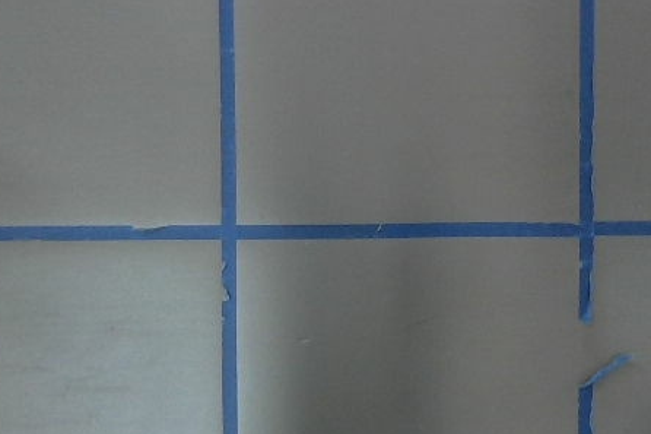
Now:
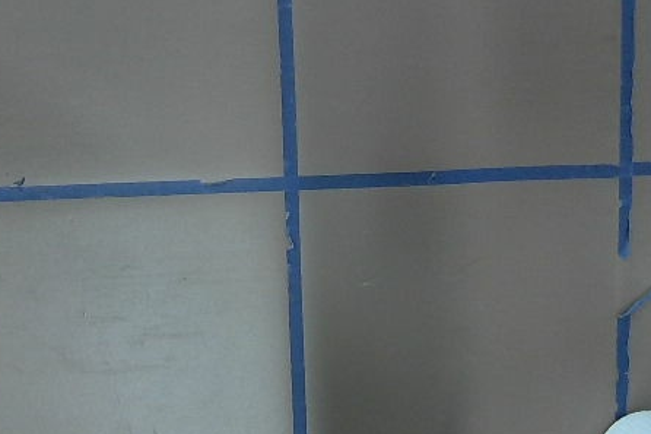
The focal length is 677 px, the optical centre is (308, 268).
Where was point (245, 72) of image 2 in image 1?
[185, 115]
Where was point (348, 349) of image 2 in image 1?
[284, 411]
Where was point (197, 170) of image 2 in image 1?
[130, 214]
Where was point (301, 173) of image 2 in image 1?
[239, 221]
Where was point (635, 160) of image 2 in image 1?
[596, 219]
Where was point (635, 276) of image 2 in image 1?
[597, 343]
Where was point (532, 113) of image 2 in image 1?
[485, 166]
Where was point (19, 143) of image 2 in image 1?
out of view
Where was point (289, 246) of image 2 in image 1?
[225, 297]
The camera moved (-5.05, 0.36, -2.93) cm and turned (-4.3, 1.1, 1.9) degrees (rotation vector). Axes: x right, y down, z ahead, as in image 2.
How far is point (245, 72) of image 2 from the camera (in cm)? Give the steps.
In image 1: (185, 115)
Lens distortion: small
Corrected for the turn = (185, 115) rotated by (4.3, -1.1, -1.9) degrees = (163, 64)
Shift in x = 163 − 245 = -82 px
Pixels from centre = 163 − 308 = -145 px
Depth = (focal length × move right − pixels from centre × move ahead) / shift = (677 × (-5.05) − (-145) × (-2.93)) / (-82) = (-3418.85 − 424.85) / (-82) = -3843.7 / (-82) = 46.9 cm
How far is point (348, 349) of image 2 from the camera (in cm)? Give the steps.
In image 1: (284, 411)
Lens distortion: small
Corrected for the turn = (284, 411) rotated by (4.3, -1.1, -1.9) degrees = (275, 360)
Shift in x = 275 − 348 = -73 px
Pixels from centre = 275 − 308 = -33 px
Depth = (focal length × move right − pixels from centre × move ahead) / shift = (677 × (-5.05) − (-33) × (-2.93)) / (-73) = (-3418.85 − 96.69) / (-73) = -3515.54 / (-73) = 48.2 cm
